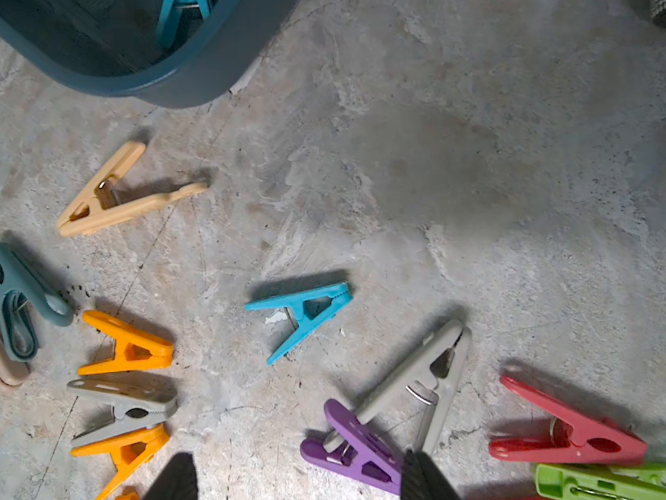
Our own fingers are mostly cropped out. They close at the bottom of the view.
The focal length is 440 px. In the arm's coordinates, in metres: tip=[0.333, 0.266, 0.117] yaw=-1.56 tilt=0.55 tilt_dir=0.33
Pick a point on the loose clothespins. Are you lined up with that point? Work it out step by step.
Loose clothespins: at (300, 315)
Going straight down, the gripper lands at: (333, 359)
Gap right in the picture ≈ -0.014 m
Gap up in the picture ≈ 0.019 m
Picture right, in the arm's axes = (cos(yaw), sin(yaw)) = (cos(-1.56), sin(-1.56)) = (0.011, -1.000)
Picture up, in the arm's axes = (-sin(yaw), cos(yaw)) = (1.000, 0.011)
Move = gap right × picture right + gap up × picture up = -0.014 × (0.011, -1.000) + 0.019 × (1.000, 0.011) = (0.019, 0.014) m
Goal = tip + move = (0.333, 0.266) + (0.019, 0.014) = (0.352, 0.280) m
Length of the move = √(0.019² + 0.014²) = 0.024 m
Lined up (within 0.02 m)? 0.024 ≥ 0.02, so no
